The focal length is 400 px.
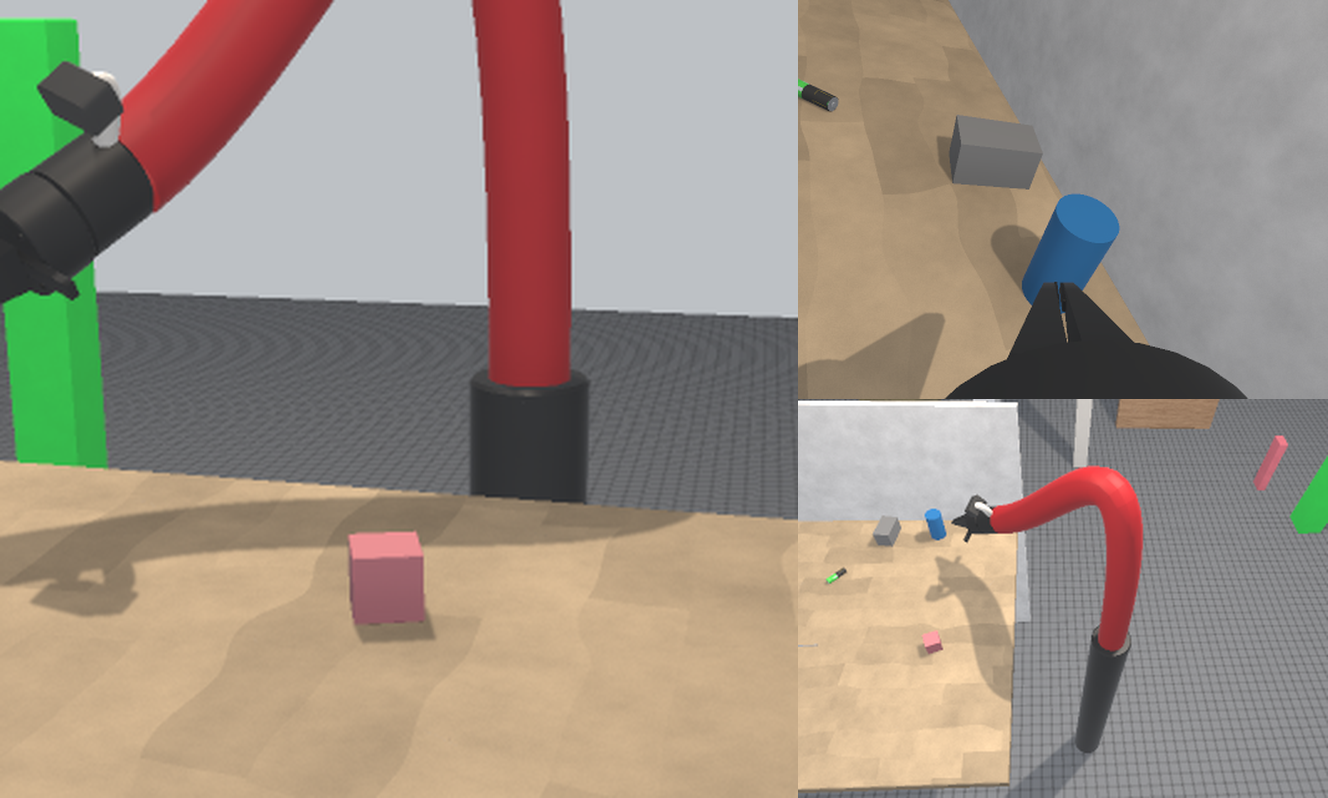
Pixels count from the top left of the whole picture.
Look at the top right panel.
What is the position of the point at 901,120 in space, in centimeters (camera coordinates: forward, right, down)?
(37.1, -15.1, -7.4)

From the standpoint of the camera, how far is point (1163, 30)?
1.339ft

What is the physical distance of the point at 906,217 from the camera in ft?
0.948

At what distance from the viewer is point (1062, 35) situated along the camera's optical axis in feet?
1.861

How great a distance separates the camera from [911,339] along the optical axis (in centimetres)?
22.6

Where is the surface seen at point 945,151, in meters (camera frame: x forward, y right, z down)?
(0.359, -0.106, -0.043)

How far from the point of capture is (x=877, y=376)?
8.13 inches

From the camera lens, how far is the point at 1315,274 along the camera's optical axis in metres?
0.297

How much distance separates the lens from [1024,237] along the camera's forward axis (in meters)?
0.316

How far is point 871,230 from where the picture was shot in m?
0.270

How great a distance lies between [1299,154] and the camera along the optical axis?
0.303 m

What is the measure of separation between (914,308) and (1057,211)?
0.342ft

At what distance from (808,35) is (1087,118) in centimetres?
33.0

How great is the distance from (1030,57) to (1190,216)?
1.298ft

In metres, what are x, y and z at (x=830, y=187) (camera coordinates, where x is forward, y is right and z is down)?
(0.284, -0.168, -0.009)
